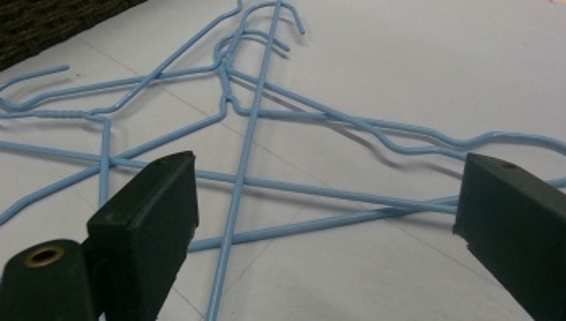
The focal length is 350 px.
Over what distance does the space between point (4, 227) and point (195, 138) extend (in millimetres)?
115

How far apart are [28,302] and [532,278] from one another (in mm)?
91

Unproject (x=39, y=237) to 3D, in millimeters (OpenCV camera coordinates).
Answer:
(-131, 41, 193)

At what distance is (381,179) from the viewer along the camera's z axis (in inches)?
7.93

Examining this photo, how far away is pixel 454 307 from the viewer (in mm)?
153

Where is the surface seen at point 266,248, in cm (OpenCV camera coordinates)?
(-0.8, 4.4, 17.8)

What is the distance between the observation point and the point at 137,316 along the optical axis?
70mm

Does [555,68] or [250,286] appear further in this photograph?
[555,68]

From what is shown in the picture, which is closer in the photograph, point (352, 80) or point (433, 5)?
point (352, 80)

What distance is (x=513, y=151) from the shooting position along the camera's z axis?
0.680 ft

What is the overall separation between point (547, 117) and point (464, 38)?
101 millimetres

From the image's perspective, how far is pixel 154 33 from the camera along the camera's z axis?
0.325 m

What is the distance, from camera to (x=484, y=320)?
149mm

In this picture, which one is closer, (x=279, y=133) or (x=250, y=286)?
(x=250, y=286)

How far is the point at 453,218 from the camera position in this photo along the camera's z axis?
18.1 cm

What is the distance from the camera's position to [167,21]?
33.6cm

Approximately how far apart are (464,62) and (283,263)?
212 mm

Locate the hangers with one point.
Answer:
[252, 124]
